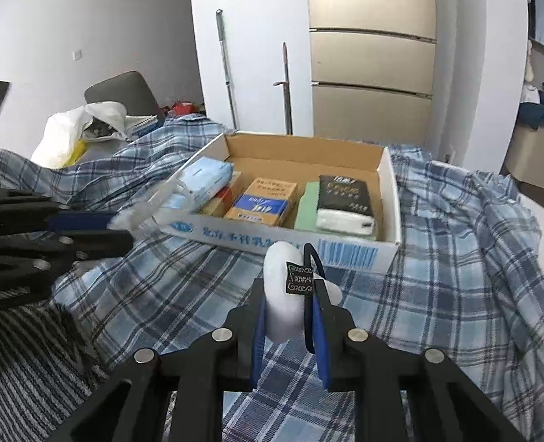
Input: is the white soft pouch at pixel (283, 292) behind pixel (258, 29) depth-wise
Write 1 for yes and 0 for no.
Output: 0
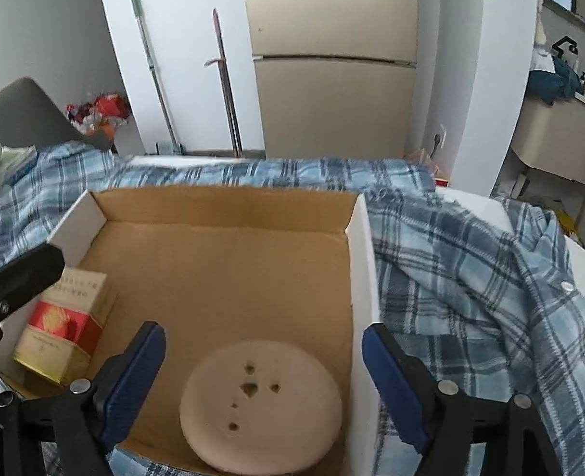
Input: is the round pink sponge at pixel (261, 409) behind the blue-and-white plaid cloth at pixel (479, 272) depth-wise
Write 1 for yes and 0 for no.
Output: 0
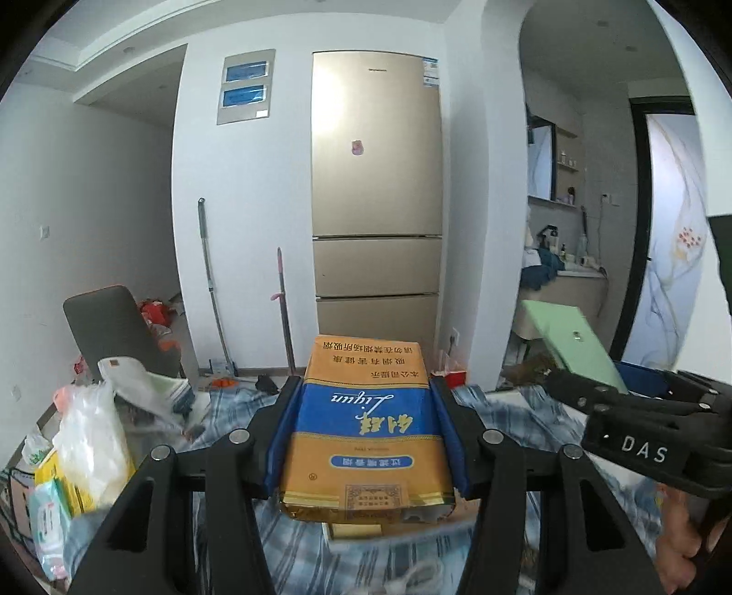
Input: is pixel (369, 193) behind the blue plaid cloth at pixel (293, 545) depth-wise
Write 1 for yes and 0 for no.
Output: 1
